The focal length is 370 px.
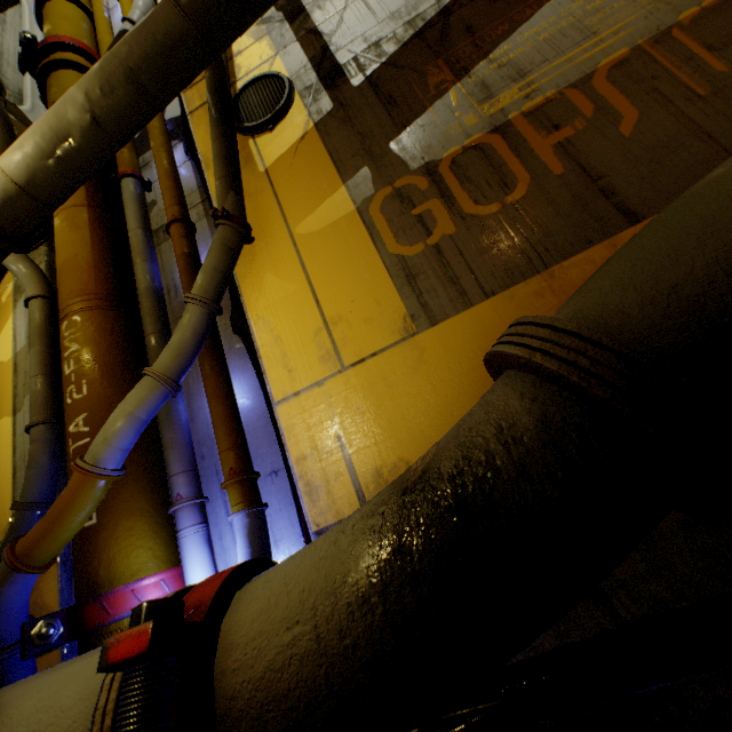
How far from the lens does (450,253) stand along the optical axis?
2934mm

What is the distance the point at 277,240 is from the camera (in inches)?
139

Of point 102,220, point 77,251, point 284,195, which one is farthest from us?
point 102,220

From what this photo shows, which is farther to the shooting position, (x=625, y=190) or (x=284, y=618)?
(x=625, y=190)

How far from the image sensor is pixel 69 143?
10.2 ft

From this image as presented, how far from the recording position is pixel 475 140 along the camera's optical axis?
10.4ft

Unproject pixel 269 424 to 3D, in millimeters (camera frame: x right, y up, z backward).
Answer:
(-929, -566, -3518)

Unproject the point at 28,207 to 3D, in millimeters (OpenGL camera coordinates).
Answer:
(-2983, 1398, -3230)

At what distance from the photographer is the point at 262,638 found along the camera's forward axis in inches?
52.7

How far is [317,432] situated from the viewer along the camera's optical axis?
2855 mm

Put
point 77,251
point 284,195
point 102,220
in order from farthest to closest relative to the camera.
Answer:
point 102,220 > point 77,251 > point 284,195

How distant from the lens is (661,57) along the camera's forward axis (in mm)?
2844

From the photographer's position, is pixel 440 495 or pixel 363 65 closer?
pixel 440 495

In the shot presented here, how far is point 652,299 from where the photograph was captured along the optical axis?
1.25m

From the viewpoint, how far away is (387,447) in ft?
8.72

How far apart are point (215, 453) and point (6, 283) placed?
3908mm

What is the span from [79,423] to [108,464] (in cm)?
95

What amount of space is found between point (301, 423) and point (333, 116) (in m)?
3.16

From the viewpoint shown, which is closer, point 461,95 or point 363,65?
point 461,95

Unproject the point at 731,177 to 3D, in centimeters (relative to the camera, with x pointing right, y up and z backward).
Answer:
(135, 69, -135)

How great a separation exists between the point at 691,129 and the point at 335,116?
3.01 m

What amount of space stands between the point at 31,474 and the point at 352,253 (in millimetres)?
3510

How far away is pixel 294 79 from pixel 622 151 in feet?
11.4
